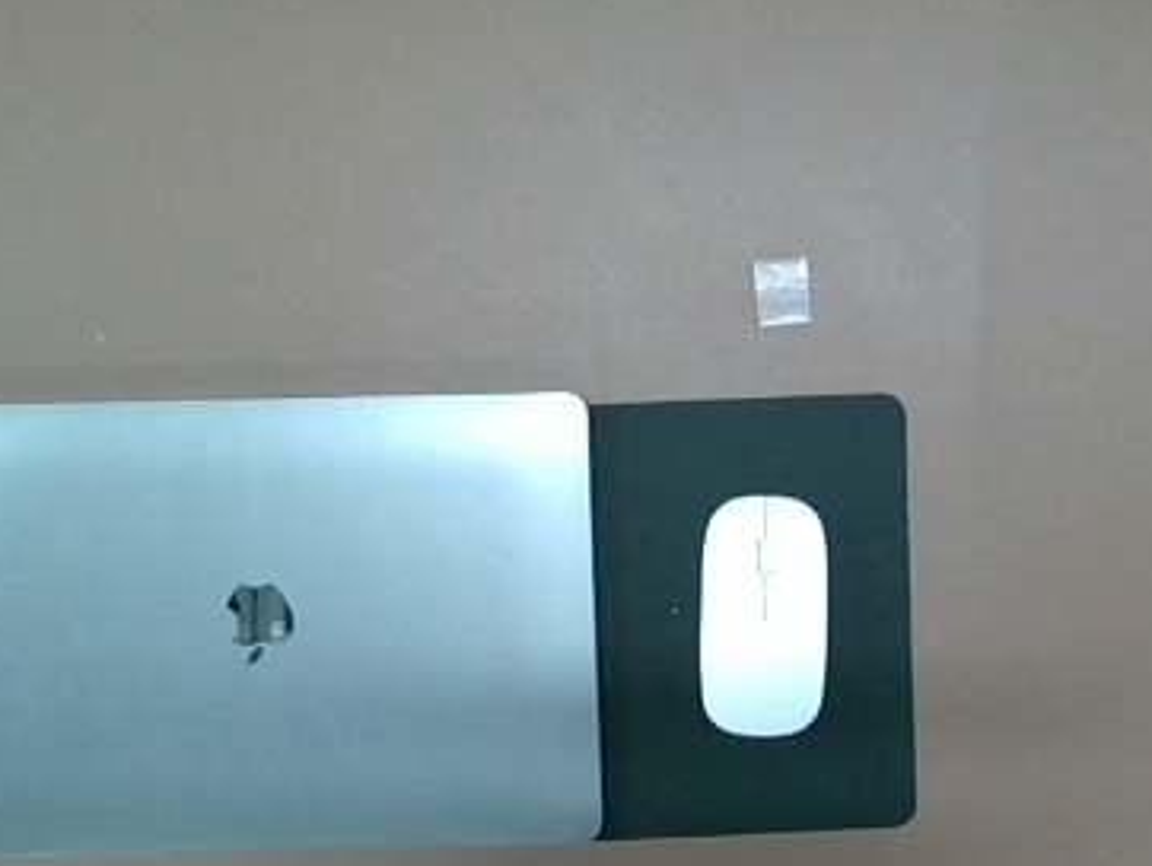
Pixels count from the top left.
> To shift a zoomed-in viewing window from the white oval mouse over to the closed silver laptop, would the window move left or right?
left
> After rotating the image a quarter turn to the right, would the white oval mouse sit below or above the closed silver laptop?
below
